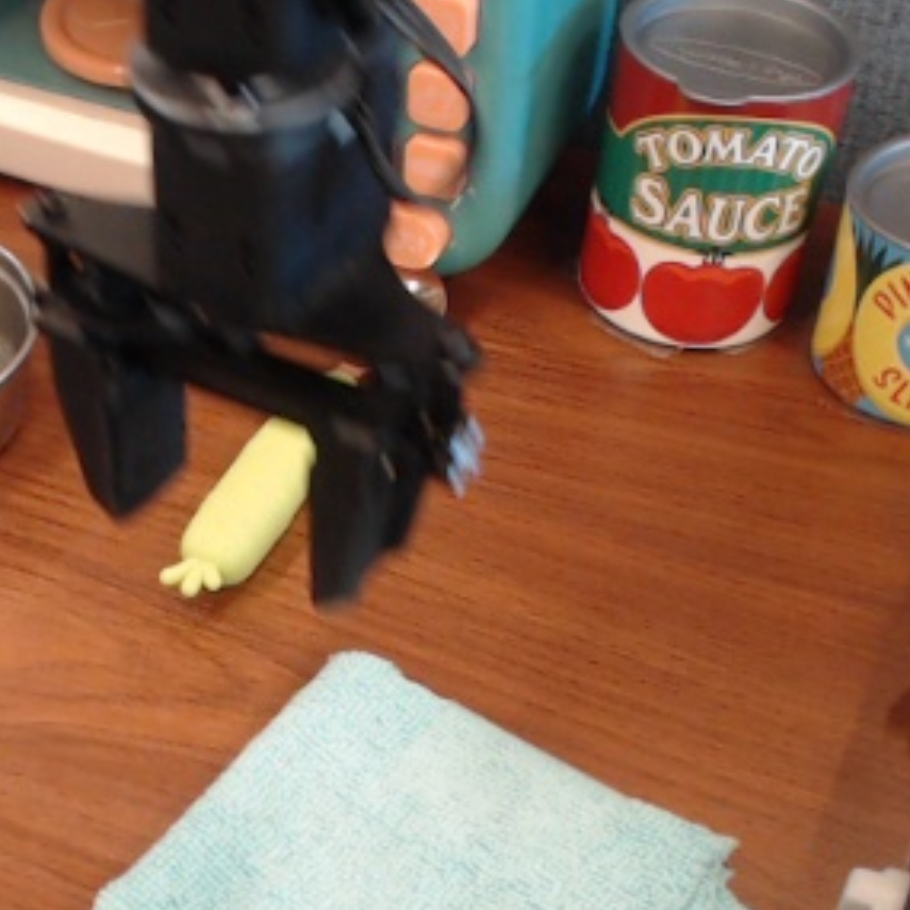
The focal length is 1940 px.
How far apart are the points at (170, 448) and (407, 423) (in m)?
0.08
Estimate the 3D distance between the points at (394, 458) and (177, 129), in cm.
7.4
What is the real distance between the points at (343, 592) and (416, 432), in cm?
4.1
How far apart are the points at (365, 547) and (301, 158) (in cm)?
7.7
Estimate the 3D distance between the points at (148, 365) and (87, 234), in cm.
3.0
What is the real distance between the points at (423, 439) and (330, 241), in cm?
4.1
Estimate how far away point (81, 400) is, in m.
0.40
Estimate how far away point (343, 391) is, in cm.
37.8
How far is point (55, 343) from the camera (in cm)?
39.4
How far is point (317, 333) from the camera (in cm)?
36.1
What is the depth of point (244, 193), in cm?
34.5
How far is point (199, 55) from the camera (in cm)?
33.1
